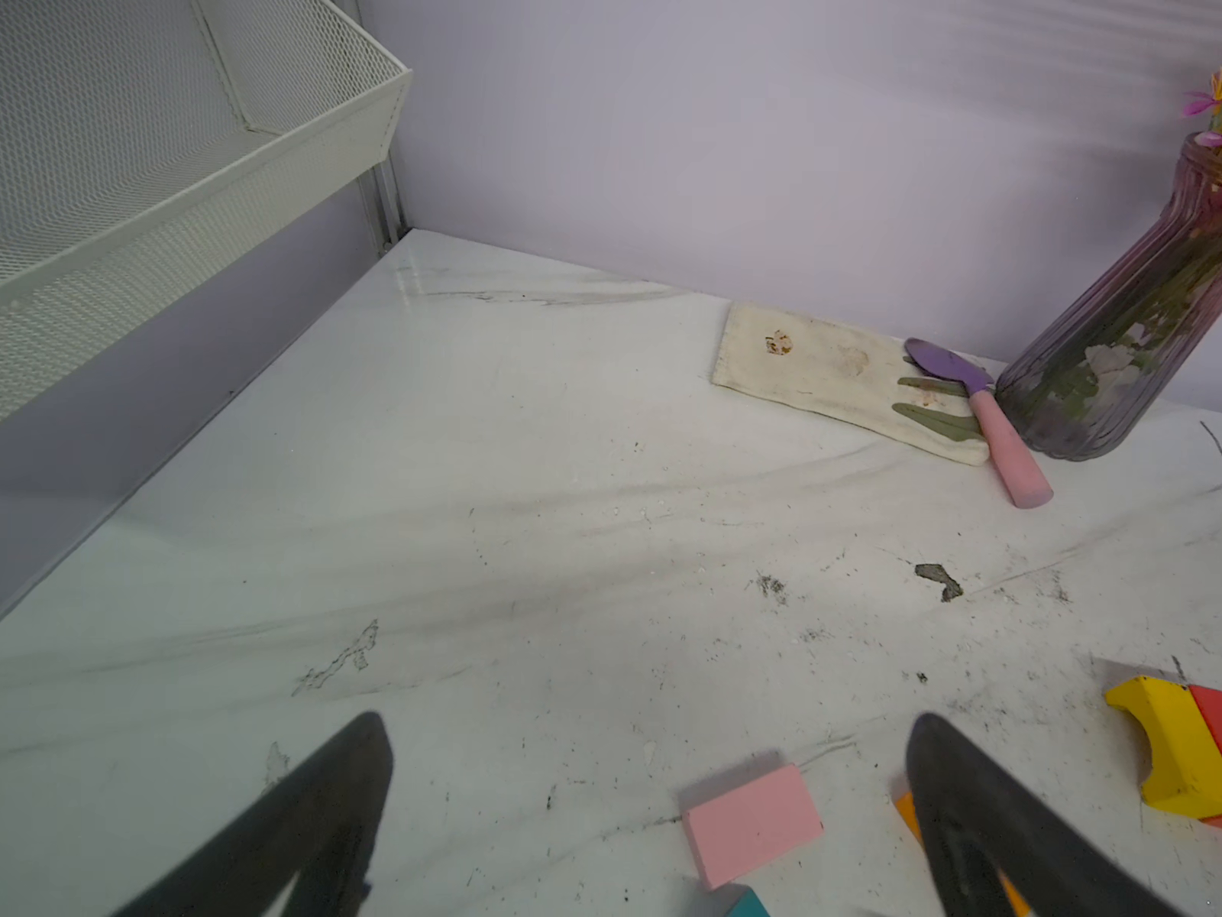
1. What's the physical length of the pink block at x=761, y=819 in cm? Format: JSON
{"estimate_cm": 6.1}
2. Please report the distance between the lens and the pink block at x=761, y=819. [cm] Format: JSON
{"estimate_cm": 24.1}
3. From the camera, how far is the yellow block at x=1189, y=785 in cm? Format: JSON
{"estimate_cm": 26.1}
